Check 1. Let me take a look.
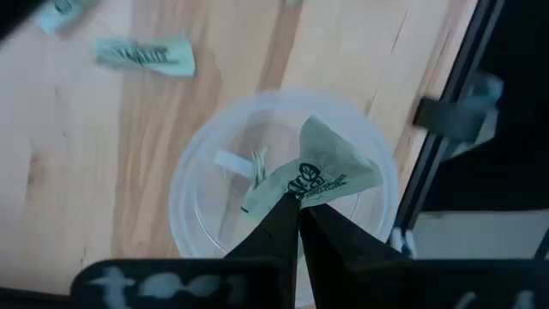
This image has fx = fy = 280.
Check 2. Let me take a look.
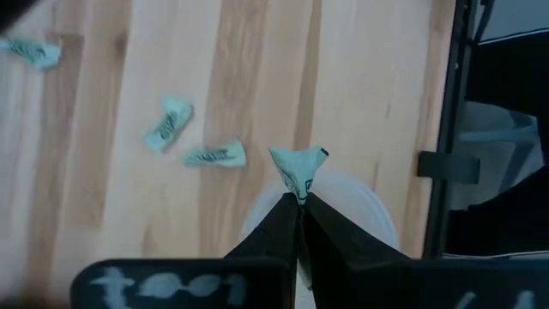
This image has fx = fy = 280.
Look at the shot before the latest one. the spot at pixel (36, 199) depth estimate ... 0.190m
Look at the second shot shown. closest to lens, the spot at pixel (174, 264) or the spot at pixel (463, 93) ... the spot at pixel (174, 264)
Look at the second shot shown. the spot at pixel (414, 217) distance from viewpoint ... 0.278m
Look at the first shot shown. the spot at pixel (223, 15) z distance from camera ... 0.183m
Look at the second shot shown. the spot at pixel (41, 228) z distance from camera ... 0.272m
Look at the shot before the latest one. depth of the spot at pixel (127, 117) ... 0.188m
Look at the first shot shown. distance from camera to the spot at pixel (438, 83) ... 0.220m
